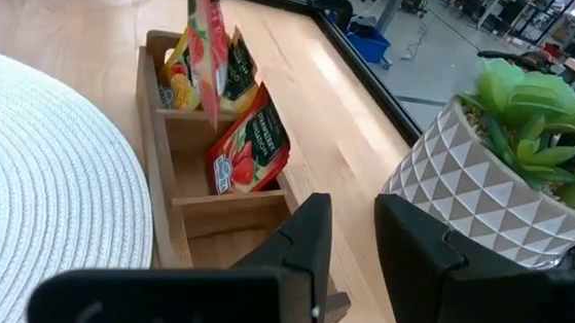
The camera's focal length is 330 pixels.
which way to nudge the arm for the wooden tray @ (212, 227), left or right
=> Left
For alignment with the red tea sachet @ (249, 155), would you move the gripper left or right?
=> Left
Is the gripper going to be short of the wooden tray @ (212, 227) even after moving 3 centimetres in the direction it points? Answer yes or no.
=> Yes
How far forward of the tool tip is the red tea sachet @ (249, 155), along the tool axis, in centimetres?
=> 10.1 centimetres
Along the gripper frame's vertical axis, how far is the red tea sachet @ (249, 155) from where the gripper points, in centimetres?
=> Down by 2.7 centimetres
